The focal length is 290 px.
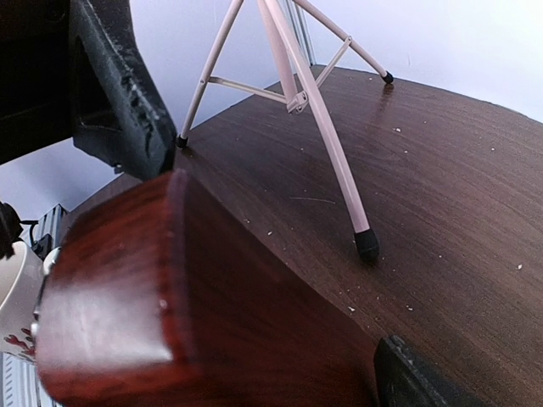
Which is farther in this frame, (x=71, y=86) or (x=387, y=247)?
(x=387, y=247)

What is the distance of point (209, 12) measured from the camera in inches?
21.17

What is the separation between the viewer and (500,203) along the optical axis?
23.9 centimetres

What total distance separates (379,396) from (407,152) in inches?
12.44

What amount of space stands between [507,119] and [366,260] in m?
0.337

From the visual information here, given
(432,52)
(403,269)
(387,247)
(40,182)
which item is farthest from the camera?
(40,182)

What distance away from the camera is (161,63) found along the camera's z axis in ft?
1.755

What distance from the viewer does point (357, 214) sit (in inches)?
9.47

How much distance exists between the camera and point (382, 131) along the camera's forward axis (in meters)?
0.386

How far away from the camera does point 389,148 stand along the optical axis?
353 mm

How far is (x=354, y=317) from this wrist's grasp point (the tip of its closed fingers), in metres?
0.138

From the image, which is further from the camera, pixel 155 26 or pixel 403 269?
pixel 155 26

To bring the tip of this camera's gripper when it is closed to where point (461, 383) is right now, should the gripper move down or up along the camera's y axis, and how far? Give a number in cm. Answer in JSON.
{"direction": "down", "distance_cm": 7.3}

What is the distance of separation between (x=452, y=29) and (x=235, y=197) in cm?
44.8

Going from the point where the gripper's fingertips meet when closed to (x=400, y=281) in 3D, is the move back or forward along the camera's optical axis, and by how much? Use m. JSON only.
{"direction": "forward", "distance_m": 0.129}

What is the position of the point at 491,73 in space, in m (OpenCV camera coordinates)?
(0.351, -0.209, 0.344)

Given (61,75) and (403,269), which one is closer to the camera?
(61,75)

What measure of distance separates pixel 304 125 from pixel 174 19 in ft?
1.220

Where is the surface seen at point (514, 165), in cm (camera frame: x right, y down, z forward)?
(29.1, -4.4, 26.6)

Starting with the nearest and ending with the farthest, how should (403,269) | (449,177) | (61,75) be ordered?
(61,75)
(403,269)
(449,177)

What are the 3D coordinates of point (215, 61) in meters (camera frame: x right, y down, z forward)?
(-0.086, -0.199, 0.371)

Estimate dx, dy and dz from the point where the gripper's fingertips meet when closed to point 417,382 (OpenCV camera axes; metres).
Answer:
(0.035, -0.008, -0.033)

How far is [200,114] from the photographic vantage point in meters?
0.596

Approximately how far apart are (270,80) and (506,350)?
0.732 metres

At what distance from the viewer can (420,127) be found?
0.368m

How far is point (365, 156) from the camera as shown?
354mm

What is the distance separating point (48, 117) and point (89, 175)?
0.554m
